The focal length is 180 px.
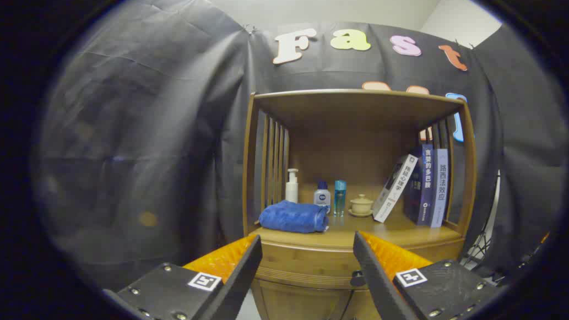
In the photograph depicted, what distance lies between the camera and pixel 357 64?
31.99 inches

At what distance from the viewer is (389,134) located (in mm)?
662

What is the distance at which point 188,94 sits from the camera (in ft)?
2.154

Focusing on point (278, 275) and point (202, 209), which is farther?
point (202, 209)

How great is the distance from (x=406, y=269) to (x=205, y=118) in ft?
2.836

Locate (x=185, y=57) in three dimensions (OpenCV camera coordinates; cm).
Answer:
(-48.0, -54.3, 60.5)

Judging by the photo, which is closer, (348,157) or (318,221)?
(318,221)

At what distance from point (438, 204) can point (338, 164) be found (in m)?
0.439

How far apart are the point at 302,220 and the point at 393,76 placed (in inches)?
36.27

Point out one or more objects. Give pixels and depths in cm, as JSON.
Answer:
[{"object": "small dark knob", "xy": [357, 278], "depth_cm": 27.8}, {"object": "lidded cup", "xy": [361, 204], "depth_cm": 58.2}, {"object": "pump bottle", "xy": [292, 185], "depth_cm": 67.4}, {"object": "folded blue towel", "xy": [294, 217], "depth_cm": 44.2}, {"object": "drawer", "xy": [304, 263], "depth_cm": 33.5}, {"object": "wooden cabinet", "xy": [359, 113], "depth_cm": 53.7}]

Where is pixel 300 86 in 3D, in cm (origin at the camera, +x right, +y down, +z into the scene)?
(7.6, -46.1, 91.5)

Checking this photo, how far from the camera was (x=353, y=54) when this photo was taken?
820 mm

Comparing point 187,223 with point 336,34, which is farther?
point 336,34

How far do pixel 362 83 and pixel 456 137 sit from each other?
0.637 meters

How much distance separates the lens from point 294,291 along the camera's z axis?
34.1cm

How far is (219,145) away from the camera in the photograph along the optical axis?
82.8 cm

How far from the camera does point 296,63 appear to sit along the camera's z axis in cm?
93.7

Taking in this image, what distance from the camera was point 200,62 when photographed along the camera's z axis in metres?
0.686
